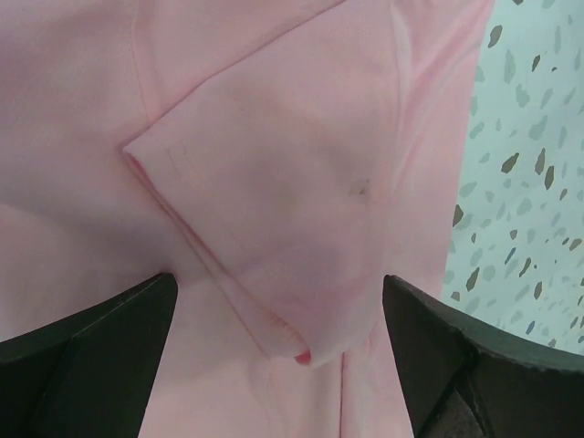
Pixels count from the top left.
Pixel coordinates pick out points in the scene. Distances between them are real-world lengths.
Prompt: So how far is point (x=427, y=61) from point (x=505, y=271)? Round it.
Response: Estimated: 20 centimetres.

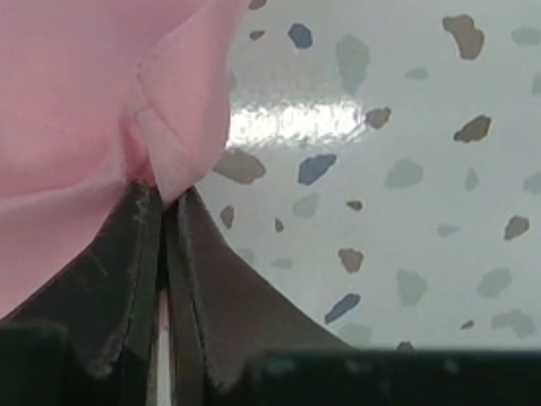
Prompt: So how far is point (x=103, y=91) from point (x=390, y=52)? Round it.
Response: Estimated: 11 centimetres.

